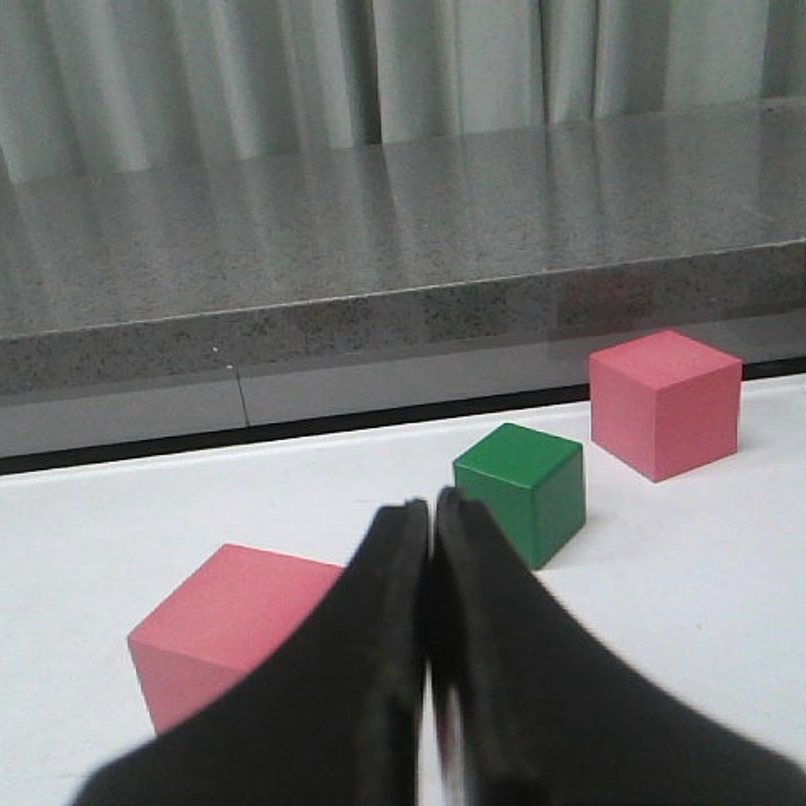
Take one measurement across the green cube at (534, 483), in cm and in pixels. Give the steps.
Real span ≈ 6.6 cm
Endpoints: (490, 434), (577, 529)
Span in the image = √((577 - 490)² + (529 - 434)²) = 129 px
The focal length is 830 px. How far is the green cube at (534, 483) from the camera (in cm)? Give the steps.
Depth = focal length × real span / span in the image = 830 × 6.6 / 129 = 42.5 cm
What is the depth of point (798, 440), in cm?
49.2
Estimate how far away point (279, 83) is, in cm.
110.4
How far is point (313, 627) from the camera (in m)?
0.08
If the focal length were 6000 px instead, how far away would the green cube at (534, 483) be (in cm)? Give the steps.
Depth = focal length × real span / span in the image = 6000 × 6.6 / 129 = 307.0 cm
